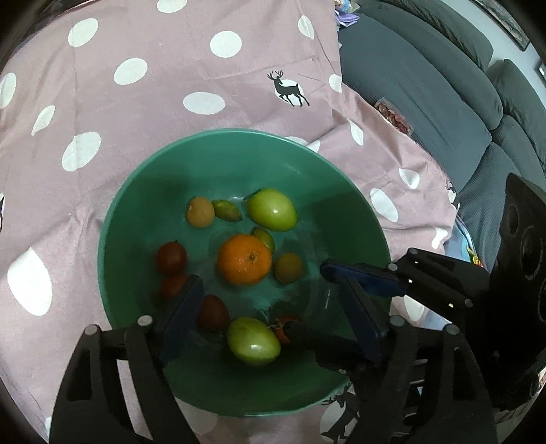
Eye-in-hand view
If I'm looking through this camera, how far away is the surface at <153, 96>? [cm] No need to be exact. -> 25 centimeters
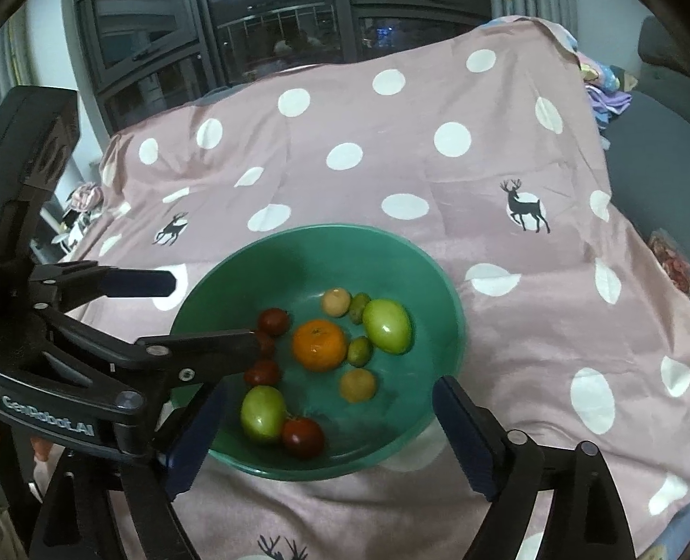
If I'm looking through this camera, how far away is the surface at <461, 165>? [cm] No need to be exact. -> 44 centimeters
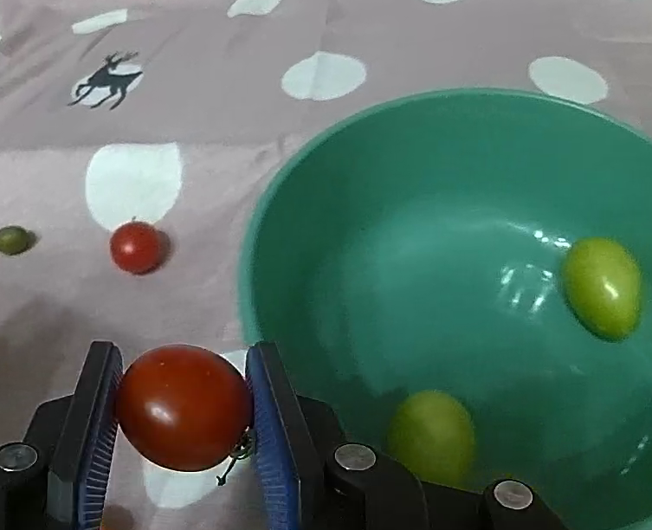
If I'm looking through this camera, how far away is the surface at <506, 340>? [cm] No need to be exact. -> 24 centimeters
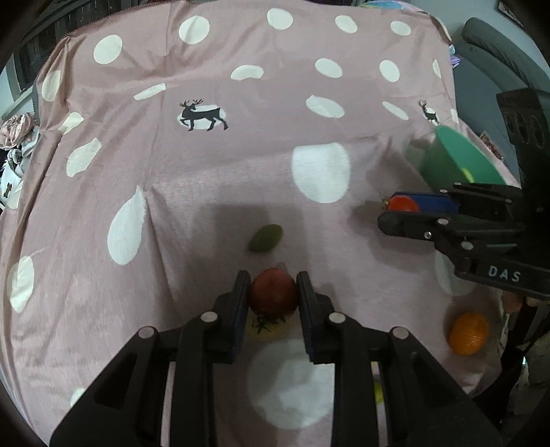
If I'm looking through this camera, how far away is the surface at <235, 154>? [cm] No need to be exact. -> 20 centimeters
